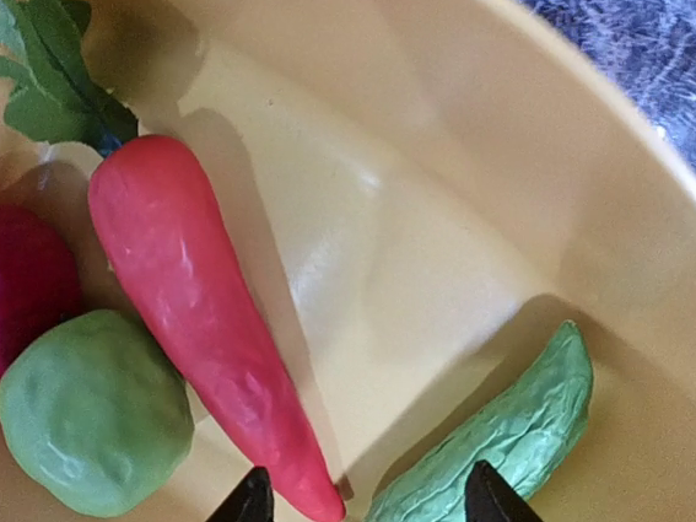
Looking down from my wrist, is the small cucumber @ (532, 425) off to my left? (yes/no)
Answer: No.
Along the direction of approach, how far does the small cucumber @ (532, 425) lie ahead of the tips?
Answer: Close to 29 mm.
